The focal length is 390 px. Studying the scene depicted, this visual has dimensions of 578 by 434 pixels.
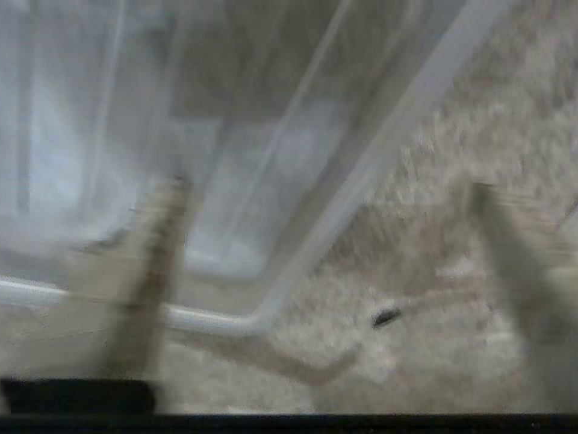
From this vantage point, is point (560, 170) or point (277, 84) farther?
point (560, 170)

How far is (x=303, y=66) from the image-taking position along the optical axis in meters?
0.109

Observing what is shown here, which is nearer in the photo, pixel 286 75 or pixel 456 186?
pixel 286 75

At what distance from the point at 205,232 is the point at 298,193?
39mm

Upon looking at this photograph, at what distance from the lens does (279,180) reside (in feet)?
0.446

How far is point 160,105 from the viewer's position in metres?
0.114

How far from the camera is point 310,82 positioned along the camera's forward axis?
0.113 meters

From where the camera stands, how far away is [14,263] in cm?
15.2

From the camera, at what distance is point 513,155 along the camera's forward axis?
0.137 metres

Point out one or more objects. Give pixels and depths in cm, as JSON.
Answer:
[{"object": "lid", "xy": [96, 120], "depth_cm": 11.6}]

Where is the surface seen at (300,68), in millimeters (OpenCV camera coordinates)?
(3, -42, 110)

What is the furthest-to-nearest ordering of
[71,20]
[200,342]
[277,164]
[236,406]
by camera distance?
[236,406], [200,342], [277,164], [71,20]

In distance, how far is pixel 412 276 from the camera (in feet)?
0.588

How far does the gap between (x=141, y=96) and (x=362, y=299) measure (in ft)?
0.433

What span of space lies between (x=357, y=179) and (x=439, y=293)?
0.293 feet

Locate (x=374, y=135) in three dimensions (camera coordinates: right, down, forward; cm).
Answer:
(2.8, -2.7, 12.7)

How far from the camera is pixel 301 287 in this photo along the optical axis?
0.177m

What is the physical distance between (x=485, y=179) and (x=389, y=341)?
11.5cm
